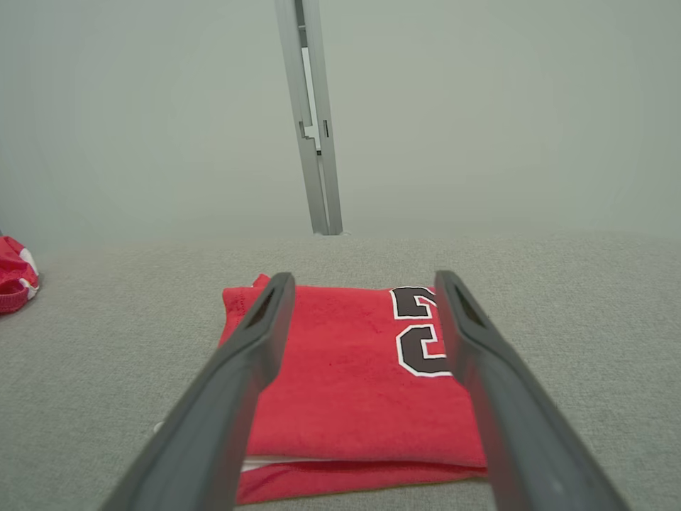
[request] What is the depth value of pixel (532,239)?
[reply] About 454 millimetres
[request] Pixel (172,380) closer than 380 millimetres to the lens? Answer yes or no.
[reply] Yes
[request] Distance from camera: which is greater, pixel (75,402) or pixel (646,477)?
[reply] Pixel (75,402)
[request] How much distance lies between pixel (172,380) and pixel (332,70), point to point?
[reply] About 651 millimetres
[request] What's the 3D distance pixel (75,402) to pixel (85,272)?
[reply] About 280 millimetres
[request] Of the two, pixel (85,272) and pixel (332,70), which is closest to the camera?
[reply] Pixel (85,272)
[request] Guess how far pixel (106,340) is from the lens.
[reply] About 351 millimetres
